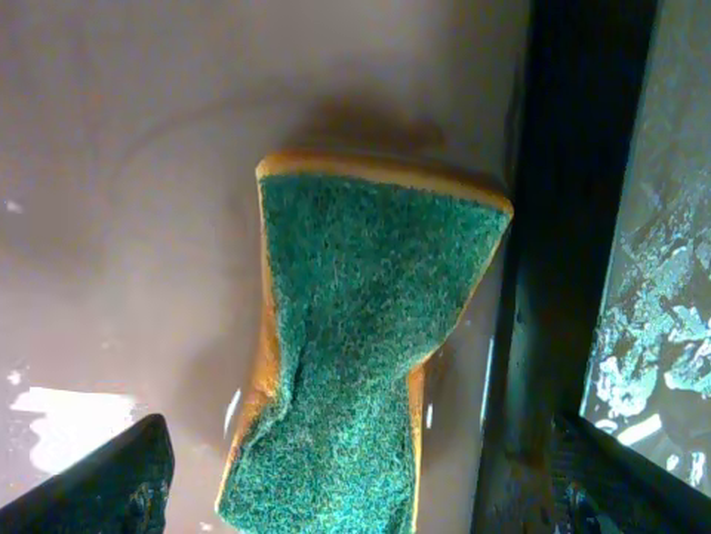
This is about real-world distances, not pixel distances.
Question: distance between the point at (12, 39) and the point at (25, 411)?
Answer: 0.104 m

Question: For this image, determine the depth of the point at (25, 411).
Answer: 0.146 m

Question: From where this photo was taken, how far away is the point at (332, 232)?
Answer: 0.106 m

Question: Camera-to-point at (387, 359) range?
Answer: 0.114 m

